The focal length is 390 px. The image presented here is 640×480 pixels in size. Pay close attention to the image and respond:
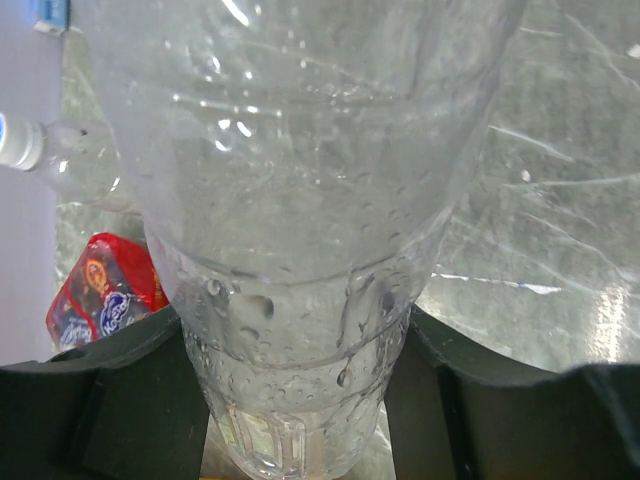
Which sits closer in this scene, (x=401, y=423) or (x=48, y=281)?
(x=401, y=423)

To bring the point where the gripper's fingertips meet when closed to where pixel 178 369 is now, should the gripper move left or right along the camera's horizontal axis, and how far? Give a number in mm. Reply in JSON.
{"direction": "left", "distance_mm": 28}

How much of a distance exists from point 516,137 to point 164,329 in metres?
0.300

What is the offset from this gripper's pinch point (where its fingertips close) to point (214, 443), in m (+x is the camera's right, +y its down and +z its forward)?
(-0.109, 0.204, 0.280)

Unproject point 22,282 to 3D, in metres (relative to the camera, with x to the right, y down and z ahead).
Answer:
(-0.400, 0.054, 0.522)

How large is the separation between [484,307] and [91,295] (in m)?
0.396

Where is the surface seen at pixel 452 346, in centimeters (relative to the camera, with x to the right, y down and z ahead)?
(2.9, 2.3, 8.6)

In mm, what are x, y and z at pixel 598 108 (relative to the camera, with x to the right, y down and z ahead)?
(203, -97, 280)

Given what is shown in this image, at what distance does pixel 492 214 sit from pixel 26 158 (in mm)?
328

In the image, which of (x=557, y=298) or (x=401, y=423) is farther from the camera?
(x=557, y=298)

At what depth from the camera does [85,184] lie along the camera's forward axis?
0.886 feet

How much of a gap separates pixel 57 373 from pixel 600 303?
0.333m

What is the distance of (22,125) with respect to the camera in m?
0.232

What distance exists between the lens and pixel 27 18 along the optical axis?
0.501 meters

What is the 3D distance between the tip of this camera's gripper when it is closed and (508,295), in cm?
22.3

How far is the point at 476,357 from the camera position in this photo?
0.258ft

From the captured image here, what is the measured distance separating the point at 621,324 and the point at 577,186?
10.4 cm

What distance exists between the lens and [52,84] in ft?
1.743

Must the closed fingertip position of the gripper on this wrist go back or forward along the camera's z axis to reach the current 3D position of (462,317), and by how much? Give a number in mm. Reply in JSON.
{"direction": "forward", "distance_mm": 172}

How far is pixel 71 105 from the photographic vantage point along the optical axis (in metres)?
0.516

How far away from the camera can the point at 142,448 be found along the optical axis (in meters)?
0.077

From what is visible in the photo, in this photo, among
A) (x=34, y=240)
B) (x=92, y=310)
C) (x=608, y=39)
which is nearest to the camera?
(x=608, y=39)

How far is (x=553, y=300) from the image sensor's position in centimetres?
29.5

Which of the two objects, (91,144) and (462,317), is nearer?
(91,144)

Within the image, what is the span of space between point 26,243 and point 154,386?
57.1 centimetres

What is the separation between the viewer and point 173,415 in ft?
0.301

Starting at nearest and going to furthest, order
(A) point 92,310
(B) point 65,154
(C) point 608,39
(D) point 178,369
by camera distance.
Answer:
(D) point 178,369 < (B) point 65,154 < (C) point 608,39 < (A) point 92,310
